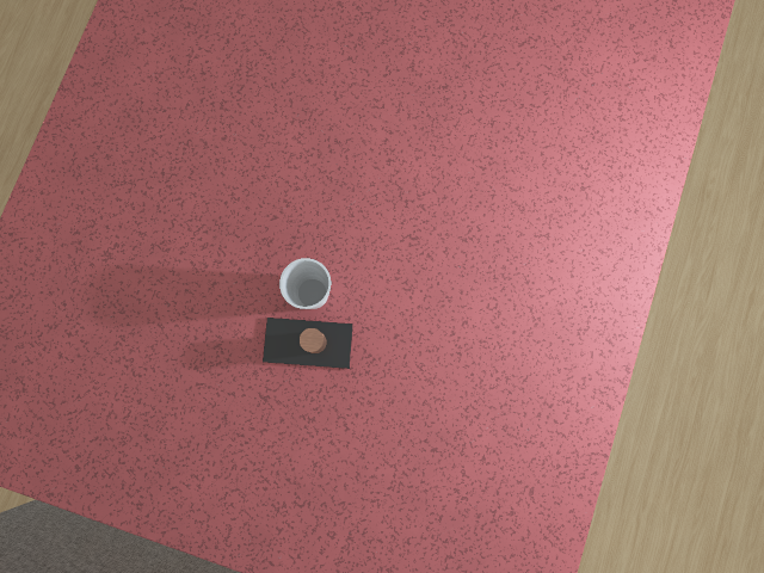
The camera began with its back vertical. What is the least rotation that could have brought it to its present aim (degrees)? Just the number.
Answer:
82
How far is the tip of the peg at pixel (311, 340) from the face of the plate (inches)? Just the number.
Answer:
2.3
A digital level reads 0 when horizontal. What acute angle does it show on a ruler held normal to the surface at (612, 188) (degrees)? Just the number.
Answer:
90
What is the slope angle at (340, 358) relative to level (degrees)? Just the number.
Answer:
0
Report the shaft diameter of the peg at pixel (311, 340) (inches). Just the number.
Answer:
1.3
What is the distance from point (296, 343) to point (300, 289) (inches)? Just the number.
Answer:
3.1
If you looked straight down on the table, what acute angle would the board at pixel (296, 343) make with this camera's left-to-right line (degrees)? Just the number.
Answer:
4
